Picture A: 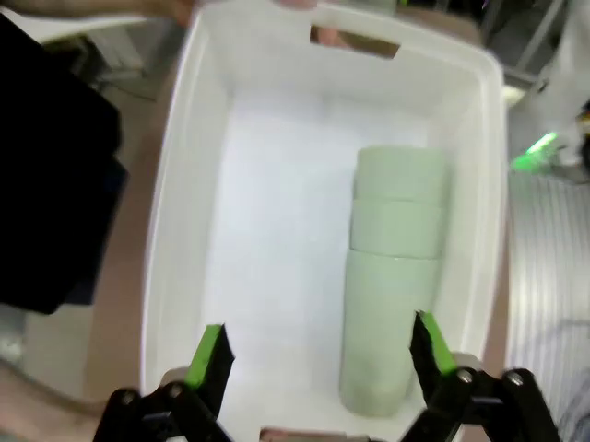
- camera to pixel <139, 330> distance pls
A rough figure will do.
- 42 cm
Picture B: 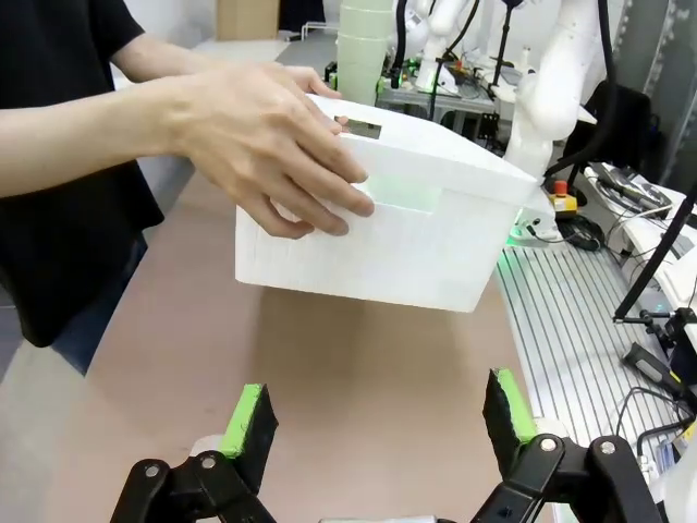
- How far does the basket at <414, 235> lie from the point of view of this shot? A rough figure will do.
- 35 cm
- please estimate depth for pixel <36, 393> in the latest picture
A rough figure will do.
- 126 cm
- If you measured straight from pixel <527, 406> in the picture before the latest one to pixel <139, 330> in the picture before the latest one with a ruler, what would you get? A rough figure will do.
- 46 cm
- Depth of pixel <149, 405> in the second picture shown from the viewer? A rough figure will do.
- 43 cm
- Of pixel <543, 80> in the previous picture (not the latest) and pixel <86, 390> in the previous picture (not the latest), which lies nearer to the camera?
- Pixel <86, 390> in the previous picture (not the latest)
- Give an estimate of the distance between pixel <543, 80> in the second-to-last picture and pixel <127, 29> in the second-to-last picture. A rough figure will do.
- 186 cm
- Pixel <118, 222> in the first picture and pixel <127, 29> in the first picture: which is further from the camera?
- Pixel <127, 29> in the first picture
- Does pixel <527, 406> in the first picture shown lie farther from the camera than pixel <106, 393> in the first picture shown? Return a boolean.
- False
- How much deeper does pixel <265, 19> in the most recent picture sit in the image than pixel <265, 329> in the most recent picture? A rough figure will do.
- 161 cm
